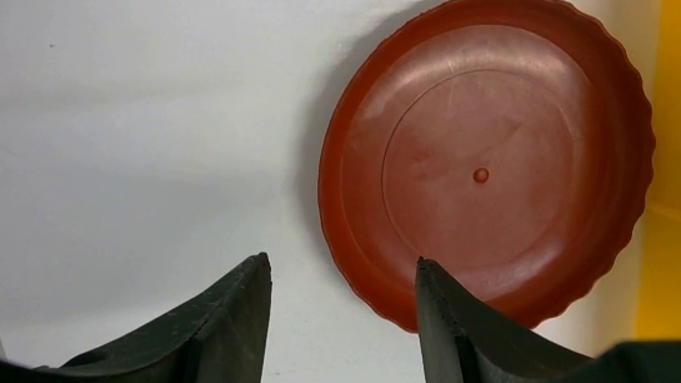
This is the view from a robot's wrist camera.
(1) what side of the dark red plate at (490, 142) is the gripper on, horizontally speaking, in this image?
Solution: left
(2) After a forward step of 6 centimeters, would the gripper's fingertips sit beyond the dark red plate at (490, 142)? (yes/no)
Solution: no
